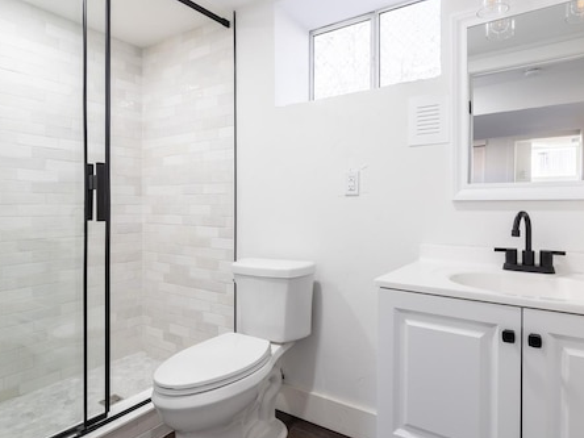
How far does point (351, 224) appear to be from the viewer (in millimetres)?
1733

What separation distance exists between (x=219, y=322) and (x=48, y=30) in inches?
67.9

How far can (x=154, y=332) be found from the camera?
261 cm

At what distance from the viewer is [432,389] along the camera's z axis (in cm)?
104

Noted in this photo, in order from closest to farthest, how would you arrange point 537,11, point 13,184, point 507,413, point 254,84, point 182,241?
point 507,413 → point 537,11 → point 13,184 → point 254,84 → point 182,241

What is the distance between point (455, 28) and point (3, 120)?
195 cm

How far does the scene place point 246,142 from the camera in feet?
6.92

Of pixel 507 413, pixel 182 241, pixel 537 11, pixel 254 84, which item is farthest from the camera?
pixel 182 241

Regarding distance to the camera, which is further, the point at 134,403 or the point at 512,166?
the point at 134,403

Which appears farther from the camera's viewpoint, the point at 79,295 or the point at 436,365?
the point at 79,295

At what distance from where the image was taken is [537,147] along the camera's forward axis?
50.4 inches

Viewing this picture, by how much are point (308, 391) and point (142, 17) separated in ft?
7.77

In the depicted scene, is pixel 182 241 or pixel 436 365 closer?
pixel 436 365

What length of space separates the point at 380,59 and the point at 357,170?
738 millimetres

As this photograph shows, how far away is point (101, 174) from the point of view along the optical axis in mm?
1660

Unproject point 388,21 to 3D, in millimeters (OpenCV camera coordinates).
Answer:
(545, -1103, 1945)

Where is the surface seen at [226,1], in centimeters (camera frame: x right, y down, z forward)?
(-37, -125, 207)

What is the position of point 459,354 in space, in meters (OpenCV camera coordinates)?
(0.47, 0.37, 0.98)

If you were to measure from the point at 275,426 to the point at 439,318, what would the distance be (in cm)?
112

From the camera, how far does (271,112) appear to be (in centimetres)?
199

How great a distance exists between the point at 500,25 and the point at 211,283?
2.01 metres

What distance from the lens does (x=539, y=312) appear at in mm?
869

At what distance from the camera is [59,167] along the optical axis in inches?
65.1
